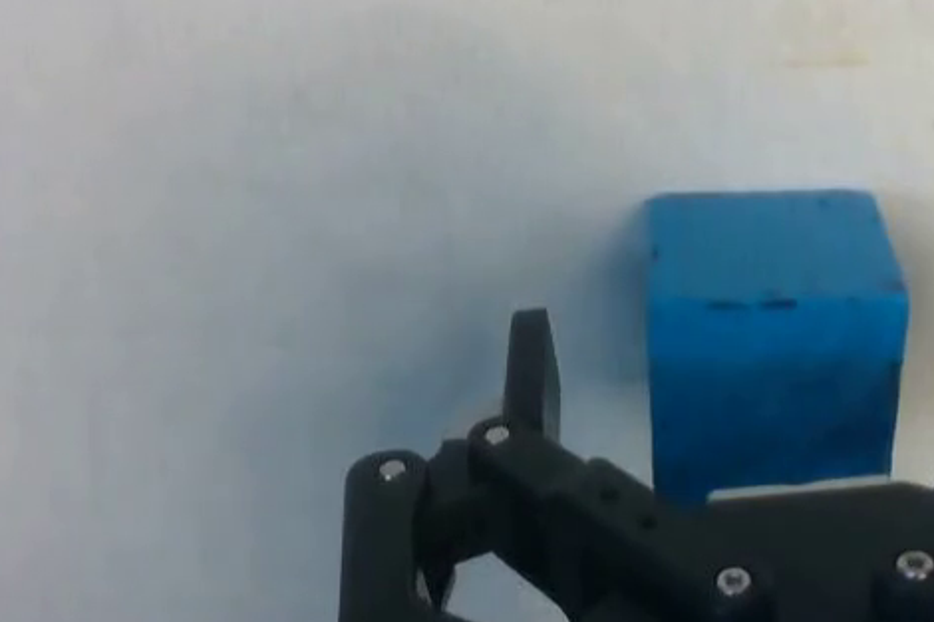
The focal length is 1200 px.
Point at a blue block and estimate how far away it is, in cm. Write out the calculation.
Pixel: (774, 336)
Edge pixels: (645, 347), (906, 340)
Apparent size = √((906 − 645)² + (347 − 340)²) = 261 px
Physical size ≈ 4.7 cm
Depth = focal length × physical size ÷ apparent size = 1200 × 4.7 ÷ 261 = 21.6 cm
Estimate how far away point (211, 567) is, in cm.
33.7
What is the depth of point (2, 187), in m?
0.274
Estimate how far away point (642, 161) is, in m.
0.263
